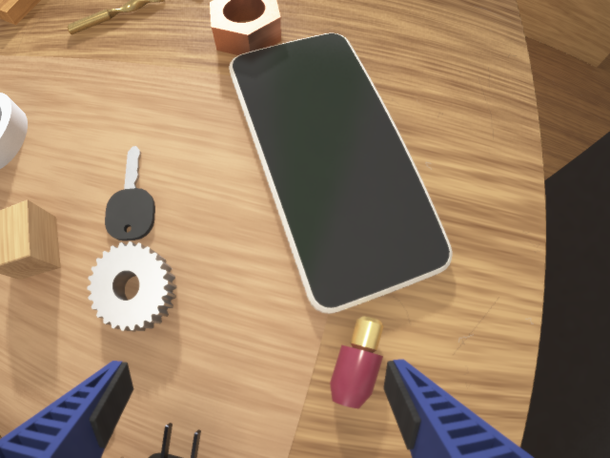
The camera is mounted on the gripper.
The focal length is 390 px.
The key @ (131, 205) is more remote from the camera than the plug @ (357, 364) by 3 cm.
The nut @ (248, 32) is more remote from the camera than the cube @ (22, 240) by 4 cm.
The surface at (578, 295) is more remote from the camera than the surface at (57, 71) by 23 cm.
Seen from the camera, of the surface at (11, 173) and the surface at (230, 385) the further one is the surface at (11, 173).
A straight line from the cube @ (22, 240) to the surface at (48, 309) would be 4 cm long.
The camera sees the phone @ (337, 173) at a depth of 18 cm.
